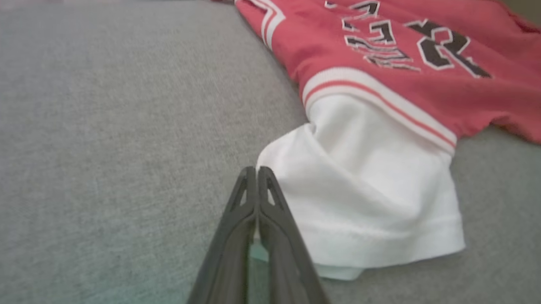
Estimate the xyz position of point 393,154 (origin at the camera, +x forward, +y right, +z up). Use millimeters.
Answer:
(131, 64, -1)

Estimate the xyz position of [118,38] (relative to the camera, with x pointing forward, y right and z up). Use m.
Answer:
(0.172, -0.113, 0.084)

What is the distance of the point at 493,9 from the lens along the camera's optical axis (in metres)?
0.281

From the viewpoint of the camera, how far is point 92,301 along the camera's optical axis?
0.078 meters

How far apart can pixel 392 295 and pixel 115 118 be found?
6.18 inches

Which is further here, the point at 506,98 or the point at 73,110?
the point at 506,98

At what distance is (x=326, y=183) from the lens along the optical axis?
10.7cm

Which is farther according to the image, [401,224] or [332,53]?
[332,53]

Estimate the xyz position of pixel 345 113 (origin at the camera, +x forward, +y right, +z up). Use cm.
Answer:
(12.4, 3.7, 1.9)

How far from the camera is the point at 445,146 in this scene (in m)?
0.140

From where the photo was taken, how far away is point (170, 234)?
9.6cm

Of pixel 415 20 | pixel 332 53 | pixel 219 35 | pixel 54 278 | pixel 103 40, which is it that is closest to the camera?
pixel 54 278

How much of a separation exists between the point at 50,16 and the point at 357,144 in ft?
0.841

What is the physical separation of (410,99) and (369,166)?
0.173 ft

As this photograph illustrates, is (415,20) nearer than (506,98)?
No

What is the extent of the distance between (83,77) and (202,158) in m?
0.094

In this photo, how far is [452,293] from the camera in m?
0.113

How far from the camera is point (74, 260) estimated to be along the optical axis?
0.082 meters

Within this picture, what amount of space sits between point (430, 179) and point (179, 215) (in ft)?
0.403

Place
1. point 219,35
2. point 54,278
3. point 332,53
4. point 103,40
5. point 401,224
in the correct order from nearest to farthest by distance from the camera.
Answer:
point 54,278 < point 401,224 < point 332,53 < point 103,40 < point 219,35

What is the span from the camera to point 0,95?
0.389 feet

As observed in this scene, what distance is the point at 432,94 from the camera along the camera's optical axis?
0.517 ft

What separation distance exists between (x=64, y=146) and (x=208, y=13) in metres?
0.183
